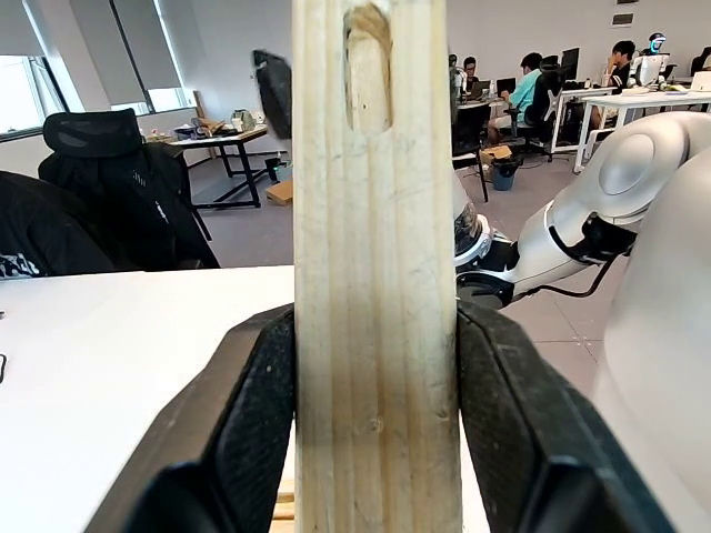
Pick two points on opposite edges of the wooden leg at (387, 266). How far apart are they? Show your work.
True span ~ 3.9 cm
Edge pixels: (295, 267), (451, 266)
Apparent span = sqrt((451 - 295)**2 + (267 - 266)**2) = 156 px
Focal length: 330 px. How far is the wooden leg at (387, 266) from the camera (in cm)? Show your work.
Distance from the camera = focal length * true span / apparent span = 330 * 3.9 / 156 = 8.2 cm
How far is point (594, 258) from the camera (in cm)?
33.4
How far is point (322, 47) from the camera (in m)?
0.086
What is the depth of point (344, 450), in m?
0.083
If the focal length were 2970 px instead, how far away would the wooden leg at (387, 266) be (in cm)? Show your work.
Distance from the camera = focal length * true span / apparent span = 2970 * 3.9 / 156 = 74.2 cm
